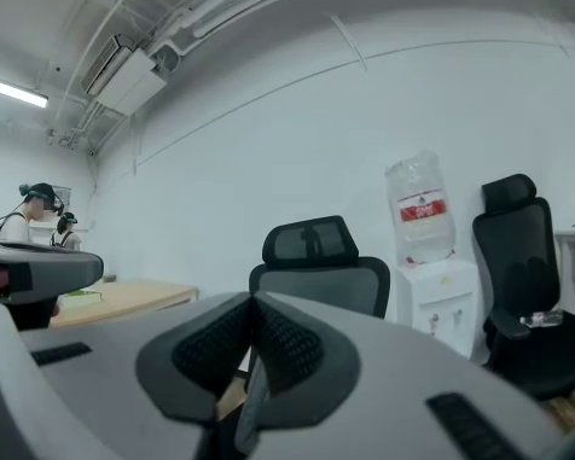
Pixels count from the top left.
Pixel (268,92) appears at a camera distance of 1.14 m.
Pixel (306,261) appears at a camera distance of 0.68 m.
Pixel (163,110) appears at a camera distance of 1.55 m.
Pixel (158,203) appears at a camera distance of 1.52 m.
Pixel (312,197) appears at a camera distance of 1.07 m.
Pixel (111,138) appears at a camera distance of 2.04 m.
